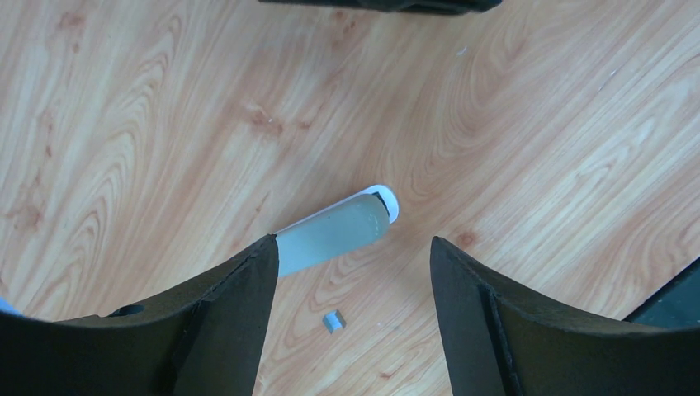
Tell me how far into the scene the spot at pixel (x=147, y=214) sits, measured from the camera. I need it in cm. 30.6 centimeters
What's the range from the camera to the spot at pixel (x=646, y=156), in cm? 21.8 centimeters
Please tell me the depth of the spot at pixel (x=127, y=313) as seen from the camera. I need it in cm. 7.1 centimeters
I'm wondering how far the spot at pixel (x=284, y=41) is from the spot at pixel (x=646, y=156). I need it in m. 0.248 meters
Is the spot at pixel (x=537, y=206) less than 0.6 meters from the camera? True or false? True
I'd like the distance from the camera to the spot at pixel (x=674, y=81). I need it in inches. 8.2 inches
